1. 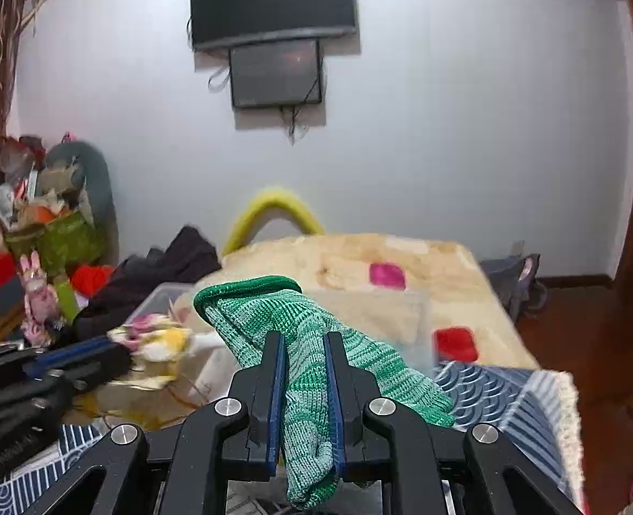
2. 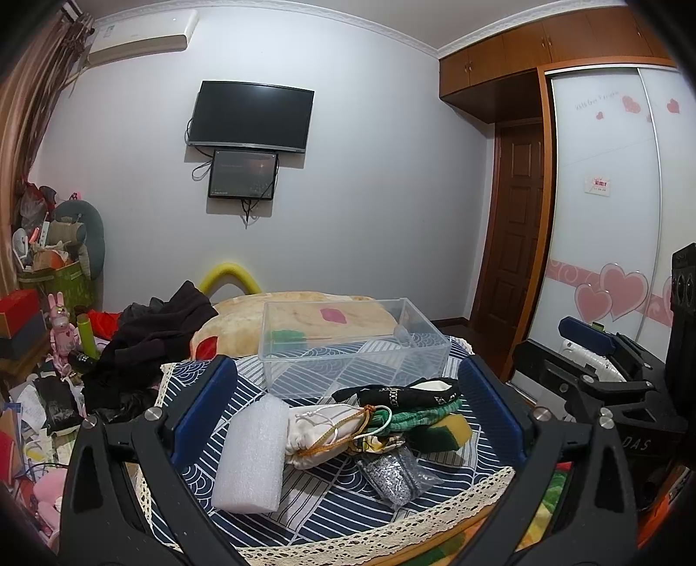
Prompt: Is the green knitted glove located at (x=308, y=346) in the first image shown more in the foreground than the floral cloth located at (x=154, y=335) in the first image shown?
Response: Yes.

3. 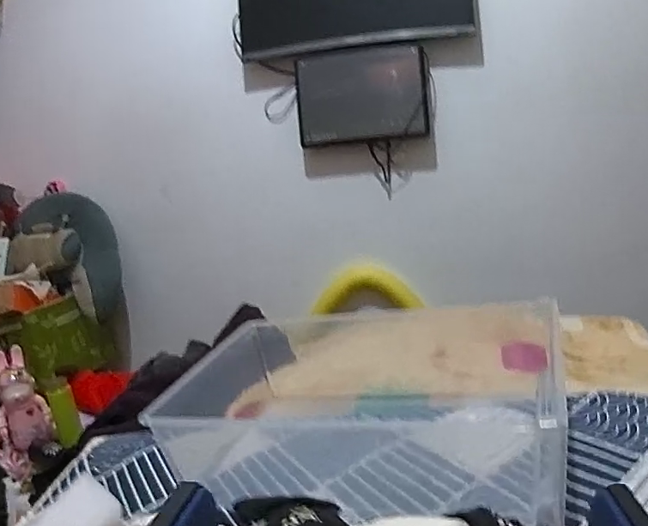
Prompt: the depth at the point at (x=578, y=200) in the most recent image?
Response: It's roughly 148.8cm from the lens.

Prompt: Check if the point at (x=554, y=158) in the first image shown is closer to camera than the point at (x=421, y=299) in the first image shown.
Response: No.

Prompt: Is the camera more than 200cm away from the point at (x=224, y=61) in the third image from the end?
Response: No.

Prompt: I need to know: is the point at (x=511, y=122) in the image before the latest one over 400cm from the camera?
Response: No.

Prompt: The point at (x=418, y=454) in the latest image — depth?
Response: About 24.3cm from the camera.

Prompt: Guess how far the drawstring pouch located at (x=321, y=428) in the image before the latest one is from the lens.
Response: Maybe 21.5cm.

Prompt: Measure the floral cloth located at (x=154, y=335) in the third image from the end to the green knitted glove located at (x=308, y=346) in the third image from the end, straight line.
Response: About 10.3cm.

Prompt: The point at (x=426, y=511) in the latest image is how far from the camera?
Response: It's roughly 25.6cm from the lens.

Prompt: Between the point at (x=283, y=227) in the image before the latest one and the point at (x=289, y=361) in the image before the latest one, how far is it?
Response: I get 140.6cm.

